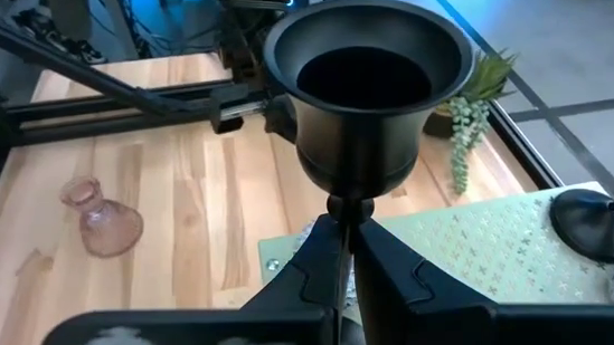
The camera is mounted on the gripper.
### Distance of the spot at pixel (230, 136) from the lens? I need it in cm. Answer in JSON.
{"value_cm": 55.6}

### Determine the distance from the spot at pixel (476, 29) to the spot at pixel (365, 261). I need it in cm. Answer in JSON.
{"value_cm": 266.4}

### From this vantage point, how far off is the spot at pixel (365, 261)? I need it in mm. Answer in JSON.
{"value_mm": 84}

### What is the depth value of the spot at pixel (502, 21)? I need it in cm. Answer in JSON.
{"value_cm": 238.7}

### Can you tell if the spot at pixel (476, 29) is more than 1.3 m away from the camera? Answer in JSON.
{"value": true}

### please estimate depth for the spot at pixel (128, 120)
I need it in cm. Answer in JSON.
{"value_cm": 55.2}

